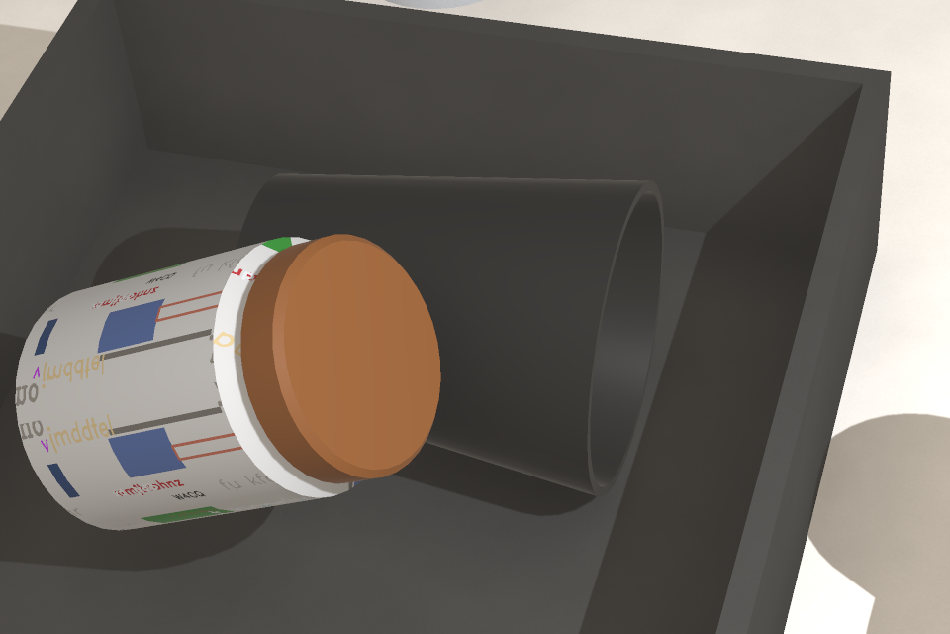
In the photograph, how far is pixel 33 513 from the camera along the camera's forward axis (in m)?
0.684

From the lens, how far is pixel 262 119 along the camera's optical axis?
0.769 metres

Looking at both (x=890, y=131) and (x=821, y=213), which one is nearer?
(x=821, y=213)

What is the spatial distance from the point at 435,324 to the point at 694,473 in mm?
101

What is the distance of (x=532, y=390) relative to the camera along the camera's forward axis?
0.619 metres

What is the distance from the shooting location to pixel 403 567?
661mm

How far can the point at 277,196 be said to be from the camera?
658mm

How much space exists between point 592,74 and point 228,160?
0.145 meters

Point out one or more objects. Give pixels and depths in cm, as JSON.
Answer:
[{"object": "cup", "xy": [511, 303], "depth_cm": 61.9}]

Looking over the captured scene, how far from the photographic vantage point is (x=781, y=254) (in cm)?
73.8

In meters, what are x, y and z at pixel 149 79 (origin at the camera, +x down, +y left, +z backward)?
(-0.080, 0.110, -0.771)

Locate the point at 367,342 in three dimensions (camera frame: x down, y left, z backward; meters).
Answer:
(0.006, 0.027, -0.584)

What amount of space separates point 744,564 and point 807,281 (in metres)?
0.185

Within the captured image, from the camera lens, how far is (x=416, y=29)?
28.33 inches

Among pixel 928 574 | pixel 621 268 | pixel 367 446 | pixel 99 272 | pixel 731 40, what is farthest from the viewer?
pixel 731 40

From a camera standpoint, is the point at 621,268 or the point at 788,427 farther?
the point at 621,268

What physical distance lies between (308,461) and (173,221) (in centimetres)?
21.9

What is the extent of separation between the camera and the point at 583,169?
0.743 metres
